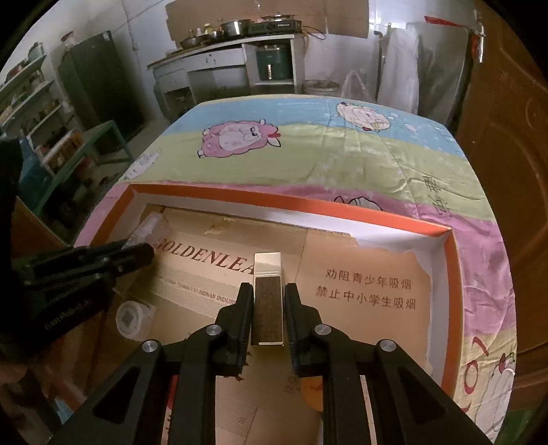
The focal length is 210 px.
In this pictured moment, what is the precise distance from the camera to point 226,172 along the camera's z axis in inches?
8.80

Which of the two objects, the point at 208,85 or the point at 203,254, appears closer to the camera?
the point at 203,254

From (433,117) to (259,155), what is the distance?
1.245 m

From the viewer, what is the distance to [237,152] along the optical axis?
0.244 meters

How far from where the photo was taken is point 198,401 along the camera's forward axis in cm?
4.1

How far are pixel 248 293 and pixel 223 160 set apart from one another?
0.600ft

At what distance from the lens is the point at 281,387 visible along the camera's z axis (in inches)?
4.00

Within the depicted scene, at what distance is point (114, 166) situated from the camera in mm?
1365

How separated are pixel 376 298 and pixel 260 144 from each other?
21.4cm

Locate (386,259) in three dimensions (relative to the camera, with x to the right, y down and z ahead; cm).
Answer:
(8.6, 1.9, 13.9)

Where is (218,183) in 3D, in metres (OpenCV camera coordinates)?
(-0.054, -0.053, 0.213)

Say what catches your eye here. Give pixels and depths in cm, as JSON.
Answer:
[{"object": "small round white jar", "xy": [132, 318], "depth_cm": 12.0}, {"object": "gold lighter", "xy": [268, 301], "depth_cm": 11.1}]

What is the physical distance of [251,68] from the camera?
1.143m

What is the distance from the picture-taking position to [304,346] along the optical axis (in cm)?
6.9

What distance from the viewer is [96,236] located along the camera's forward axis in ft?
0.504

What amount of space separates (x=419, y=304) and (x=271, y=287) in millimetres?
106

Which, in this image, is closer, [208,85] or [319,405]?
[319,405]

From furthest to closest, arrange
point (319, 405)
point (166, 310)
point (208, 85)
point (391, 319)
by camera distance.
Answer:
point (208, 85), point (166, 310), point (391, 319), point (319, 405)
